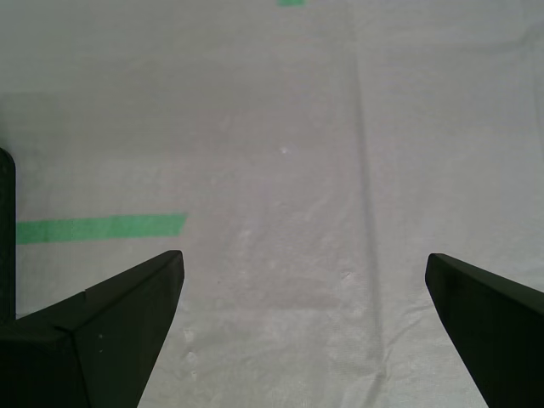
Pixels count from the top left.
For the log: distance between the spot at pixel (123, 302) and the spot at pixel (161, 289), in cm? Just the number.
1.7

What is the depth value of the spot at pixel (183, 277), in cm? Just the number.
10.8

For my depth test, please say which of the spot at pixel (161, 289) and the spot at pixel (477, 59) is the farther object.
spot at pixel (477, 59)

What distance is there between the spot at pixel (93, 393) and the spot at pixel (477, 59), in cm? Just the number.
38.8

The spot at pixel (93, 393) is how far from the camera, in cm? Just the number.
6.3

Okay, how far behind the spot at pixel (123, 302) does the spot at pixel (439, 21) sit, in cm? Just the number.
24.8

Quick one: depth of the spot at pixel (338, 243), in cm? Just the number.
29.2

